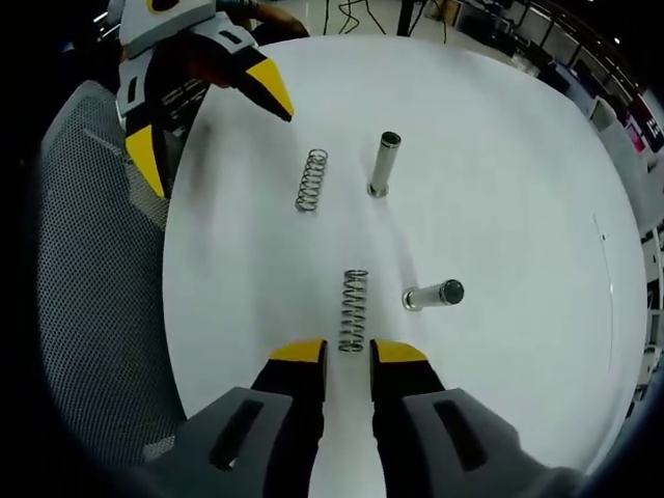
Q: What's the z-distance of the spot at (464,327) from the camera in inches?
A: roughly 5.2 inches
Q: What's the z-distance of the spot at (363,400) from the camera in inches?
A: roughly 4.7 inches
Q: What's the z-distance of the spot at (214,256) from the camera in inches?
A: roughly 5.9 inches
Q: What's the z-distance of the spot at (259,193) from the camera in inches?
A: roughly 6.6 inches
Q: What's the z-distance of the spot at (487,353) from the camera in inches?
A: roughly 4.9 inches
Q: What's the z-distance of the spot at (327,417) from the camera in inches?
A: roughly 4.5 inches
